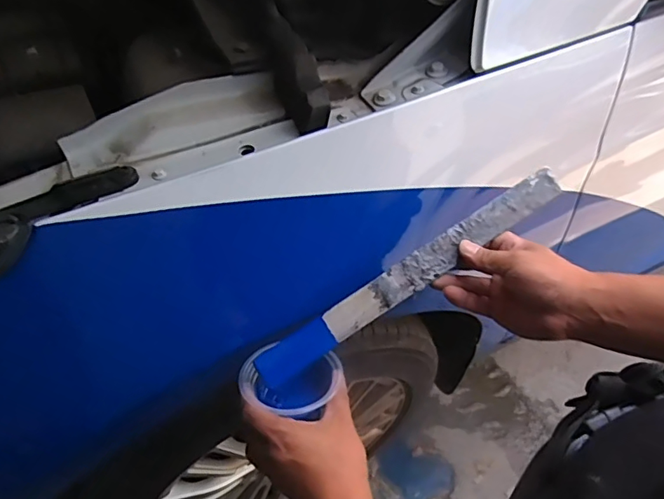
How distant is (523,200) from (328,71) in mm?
256

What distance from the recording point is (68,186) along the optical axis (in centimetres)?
45.1

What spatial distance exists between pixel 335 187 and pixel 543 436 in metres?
0.86

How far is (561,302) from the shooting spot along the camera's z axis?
0.42 meters

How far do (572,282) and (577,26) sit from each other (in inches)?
22.25

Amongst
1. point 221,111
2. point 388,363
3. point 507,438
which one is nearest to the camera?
point 221,111

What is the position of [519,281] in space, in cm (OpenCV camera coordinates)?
(16.1, 2.8, 43.5)

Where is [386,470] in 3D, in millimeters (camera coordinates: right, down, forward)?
(133, 535, 1231)

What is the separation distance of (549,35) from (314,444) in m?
0.74

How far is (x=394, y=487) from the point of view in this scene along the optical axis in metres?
1.21

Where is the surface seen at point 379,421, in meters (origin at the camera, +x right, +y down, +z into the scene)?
(0.091, 0.327, 0.964)

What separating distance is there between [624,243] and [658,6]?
30.48 inches

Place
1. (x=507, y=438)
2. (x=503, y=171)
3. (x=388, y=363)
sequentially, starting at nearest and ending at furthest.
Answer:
(x=388, y=363)
(x=503, y=171)
(x=507, y=438)

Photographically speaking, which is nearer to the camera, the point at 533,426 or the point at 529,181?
the point at 529,181

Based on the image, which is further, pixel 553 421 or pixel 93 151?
pixel 553 421

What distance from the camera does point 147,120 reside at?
501 millimetres

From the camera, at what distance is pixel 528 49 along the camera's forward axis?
2.754 ft

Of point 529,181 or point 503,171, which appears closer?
point 529,181

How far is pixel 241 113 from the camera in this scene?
52.7cm

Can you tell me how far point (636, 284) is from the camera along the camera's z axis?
1.327 ft

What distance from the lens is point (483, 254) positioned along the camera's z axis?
1.527ft

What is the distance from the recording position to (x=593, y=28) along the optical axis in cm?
80.0

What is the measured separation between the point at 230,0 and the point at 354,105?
0.18 m
